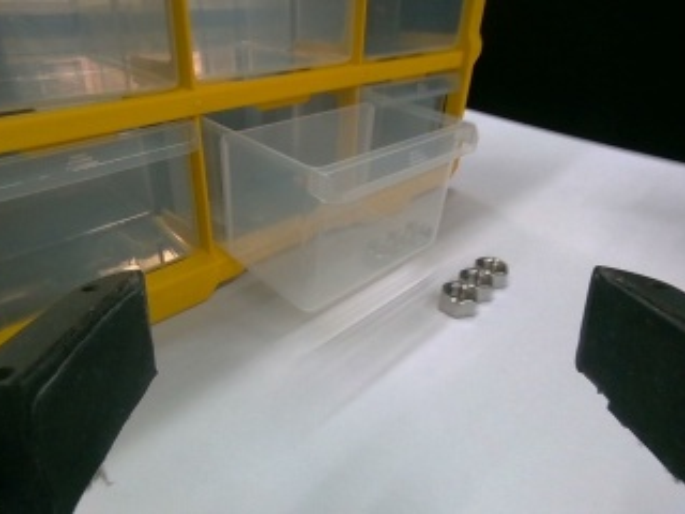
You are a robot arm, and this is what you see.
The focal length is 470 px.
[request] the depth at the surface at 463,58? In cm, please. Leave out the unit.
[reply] 37.4
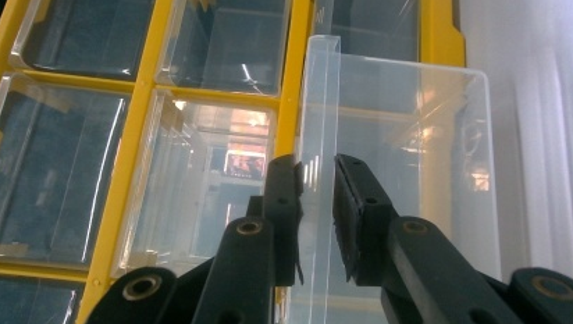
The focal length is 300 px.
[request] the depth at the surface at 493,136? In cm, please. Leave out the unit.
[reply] 16.4
